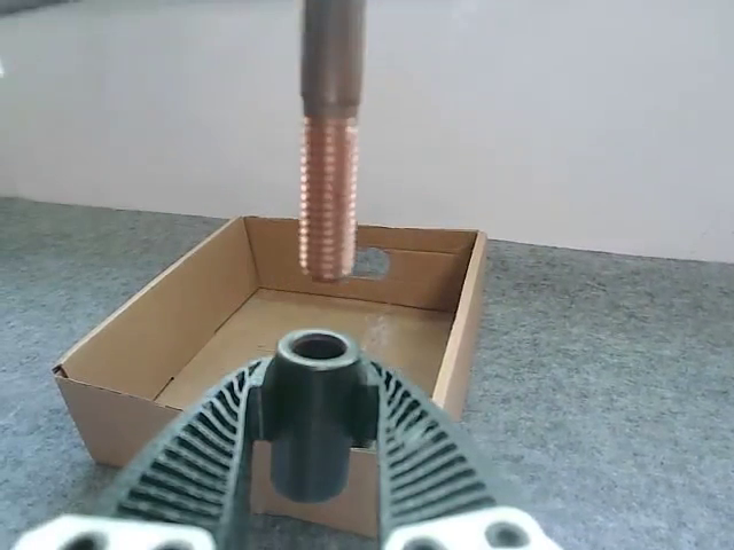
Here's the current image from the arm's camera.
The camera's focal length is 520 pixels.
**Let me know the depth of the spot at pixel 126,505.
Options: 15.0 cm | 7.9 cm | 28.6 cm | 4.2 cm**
7.9 cm

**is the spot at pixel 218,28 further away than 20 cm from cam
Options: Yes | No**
Yes

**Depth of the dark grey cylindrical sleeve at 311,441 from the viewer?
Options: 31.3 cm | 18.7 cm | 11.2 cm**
11.2 cm

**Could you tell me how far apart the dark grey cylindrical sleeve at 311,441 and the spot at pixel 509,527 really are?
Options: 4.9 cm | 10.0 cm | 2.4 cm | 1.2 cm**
4.9 cm

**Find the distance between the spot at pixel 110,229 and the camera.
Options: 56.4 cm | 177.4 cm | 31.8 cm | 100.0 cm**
56.4 cm

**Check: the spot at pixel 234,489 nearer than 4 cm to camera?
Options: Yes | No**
No

